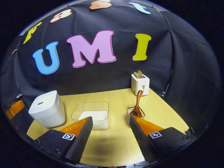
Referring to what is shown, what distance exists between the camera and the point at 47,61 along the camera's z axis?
1.470 feet

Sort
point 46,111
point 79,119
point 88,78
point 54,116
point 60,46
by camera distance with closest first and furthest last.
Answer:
point 46,111 < point 54,116 < point 79,119 < point 60,46 < point 88,78

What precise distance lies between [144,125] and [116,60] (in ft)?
1.913

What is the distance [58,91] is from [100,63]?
580 millimetres

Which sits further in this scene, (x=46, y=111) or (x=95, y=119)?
(x=95, y=119)

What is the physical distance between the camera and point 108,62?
1.960ft

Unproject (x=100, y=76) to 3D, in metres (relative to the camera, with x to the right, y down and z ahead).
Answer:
(-0.101, -0.078, 0.668)

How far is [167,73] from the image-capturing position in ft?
2.100

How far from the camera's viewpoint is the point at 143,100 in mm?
558

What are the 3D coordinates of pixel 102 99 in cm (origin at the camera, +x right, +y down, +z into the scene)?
(-8.7, 15.4, 65.1)

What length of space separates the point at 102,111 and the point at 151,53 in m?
0.721

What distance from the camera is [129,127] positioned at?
13.10 inches

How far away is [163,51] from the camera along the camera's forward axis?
0.554 m

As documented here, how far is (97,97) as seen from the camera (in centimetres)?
69.1

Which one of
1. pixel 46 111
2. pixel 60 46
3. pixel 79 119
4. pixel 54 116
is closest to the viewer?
pixel 46 111

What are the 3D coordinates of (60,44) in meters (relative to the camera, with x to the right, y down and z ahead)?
(-0.396, -0.357, 0.409)

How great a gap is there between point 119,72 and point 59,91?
0.683 metres

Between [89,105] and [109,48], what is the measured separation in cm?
48.1

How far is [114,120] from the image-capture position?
0.402 metres

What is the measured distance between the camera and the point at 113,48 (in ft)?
1.732

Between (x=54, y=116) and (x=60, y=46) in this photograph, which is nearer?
(x=54, y=116)

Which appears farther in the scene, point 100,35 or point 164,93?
point 164,93

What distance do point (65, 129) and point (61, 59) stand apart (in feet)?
2.006
